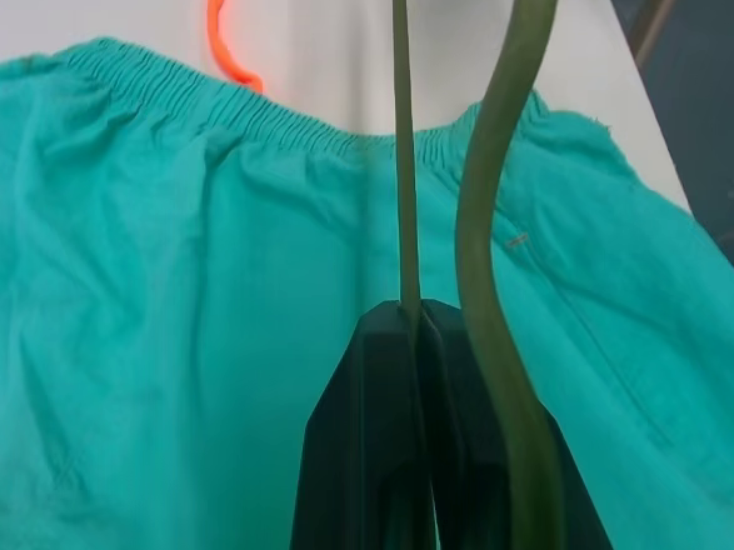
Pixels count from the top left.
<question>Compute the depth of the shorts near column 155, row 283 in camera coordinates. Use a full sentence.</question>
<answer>Looking through the camera, the shorts near column 155, row 283 are about 0.18 metres away.</answer>
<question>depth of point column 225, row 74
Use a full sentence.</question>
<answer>The camera sees point column 225, row 74 at a depth of 0.26 metres.</answer>
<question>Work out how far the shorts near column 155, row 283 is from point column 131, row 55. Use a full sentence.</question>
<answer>Measured in 3D, the distance from the shorts near column 155, row 283 to point column 131, row 55 is 0.12 metres.</answer>
